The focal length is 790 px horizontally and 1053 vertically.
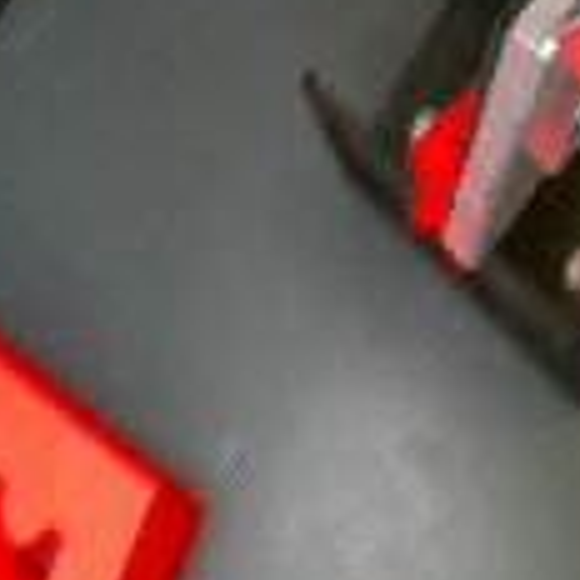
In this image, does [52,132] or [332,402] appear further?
[52,132]

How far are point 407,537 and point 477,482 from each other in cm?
3.1

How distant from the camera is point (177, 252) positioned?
367 mm

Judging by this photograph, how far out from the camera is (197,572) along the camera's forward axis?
33.6cm

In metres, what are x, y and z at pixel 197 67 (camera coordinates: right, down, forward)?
(-0.046, -0.083, 0.383)

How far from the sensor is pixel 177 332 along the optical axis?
1.178 feet

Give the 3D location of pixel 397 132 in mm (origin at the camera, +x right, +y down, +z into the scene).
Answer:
(46, -52, 340)

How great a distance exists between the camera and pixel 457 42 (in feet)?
1.119

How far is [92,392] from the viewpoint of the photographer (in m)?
0.365

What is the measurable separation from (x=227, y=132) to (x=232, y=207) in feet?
0.096

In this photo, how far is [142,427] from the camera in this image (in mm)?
355

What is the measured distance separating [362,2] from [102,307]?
0.540 feet

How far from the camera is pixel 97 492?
30.0 centimetres

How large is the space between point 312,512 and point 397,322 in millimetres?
68

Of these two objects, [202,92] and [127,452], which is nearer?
[127,452]

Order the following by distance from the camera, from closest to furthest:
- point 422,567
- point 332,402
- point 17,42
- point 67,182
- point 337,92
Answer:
point 422,567, point 332,402, point 337,92, point 67,182, point 17,42

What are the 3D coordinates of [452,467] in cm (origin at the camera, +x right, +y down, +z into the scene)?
(6.3, 5.1, 31.6)

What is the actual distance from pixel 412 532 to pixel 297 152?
0.133 m

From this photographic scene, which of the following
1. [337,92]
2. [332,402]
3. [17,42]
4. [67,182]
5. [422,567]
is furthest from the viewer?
[17,42]

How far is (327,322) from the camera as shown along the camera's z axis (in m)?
0.341

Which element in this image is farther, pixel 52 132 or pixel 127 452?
pixel 52 132

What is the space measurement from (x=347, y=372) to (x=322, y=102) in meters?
0.092

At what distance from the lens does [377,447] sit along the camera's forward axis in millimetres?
325
